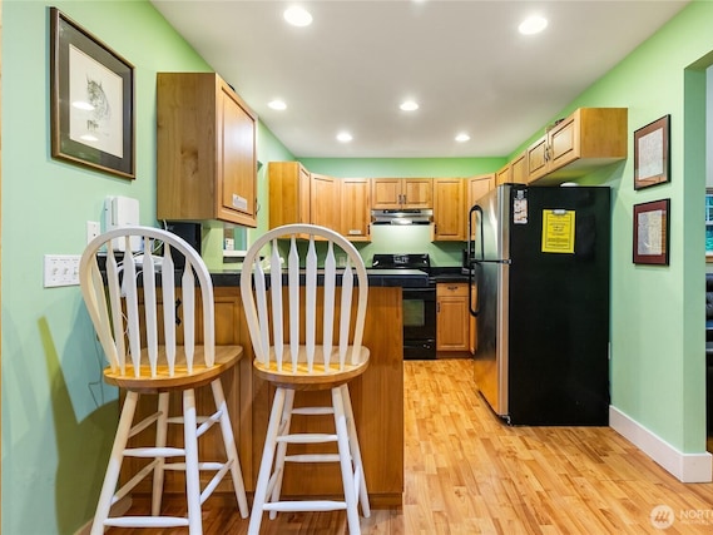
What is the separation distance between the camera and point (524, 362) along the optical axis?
99.2 inches

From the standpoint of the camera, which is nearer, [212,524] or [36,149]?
[36,149]

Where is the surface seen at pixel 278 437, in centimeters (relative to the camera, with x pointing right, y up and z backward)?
(-27, -60, -134)

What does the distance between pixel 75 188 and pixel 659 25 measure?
9.59 ft

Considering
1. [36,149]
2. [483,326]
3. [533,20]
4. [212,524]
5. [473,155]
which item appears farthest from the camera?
[473,155]

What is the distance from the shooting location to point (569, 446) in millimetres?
2208

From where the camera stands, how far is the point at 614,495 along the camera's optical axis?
1715mm

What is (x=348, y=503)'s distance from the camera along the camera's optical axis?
1.25 meters

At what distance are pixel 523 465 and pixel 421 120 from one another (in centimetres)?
283

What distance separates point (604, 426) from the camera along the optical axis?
2.48 meters

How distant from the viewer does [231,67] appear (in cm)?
253

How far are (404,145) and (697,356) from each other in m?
3.25

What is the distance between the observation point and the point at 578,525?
4.96 ft

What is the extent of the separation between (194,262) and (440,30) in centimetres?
183

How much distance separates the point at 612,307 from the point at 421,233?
267 centimetres

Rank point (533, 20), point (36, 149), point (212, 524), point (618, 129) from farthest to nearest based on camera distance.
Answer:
point (618, 129) → point (533, 20) → point (212, 524) → point (36, 149)

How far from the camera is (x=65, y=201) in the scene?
4.62ft

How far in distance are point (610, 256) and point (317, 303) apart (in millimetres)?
2127

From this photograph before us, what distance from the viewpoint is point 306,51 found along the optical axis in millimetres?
2310

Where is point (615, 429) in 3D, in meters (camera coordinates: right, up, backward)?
(1.70, -1.05, -2.42)

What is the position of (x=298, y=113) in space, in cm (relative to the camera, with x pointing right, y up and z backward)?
(-50, 136, -332)
